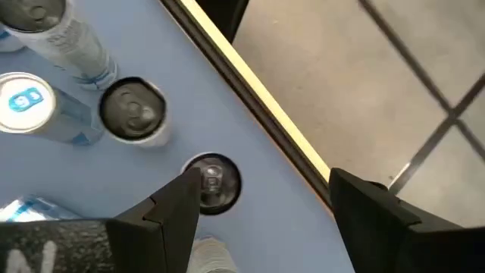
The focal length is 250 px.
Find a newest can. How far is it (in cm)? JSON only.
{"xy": [133, 112], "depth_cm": 21.6}
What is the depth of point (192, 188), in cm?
8.6
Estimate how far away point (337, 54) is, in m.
1.36
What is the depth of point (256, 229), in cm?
36.1
